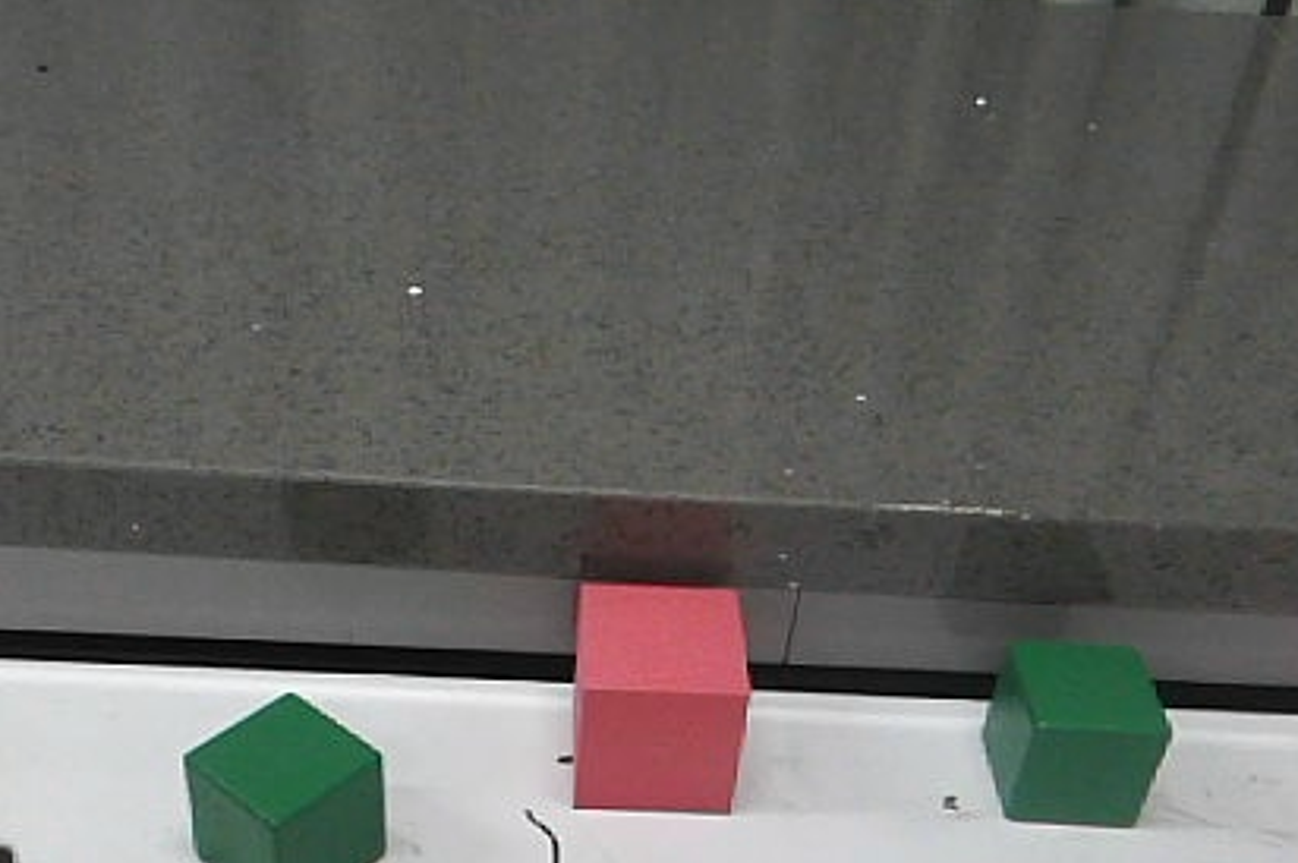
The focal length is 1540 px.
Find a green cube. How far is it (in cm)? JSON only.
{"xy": [281, 788], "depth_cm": 50.5}
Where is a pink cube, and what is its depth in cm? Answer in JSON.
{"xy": [660, 694], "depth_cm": 53.3}
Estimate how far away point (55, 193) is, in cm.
73.9
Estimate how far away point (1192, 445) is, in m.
0.611
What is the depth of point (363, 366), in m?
0.628
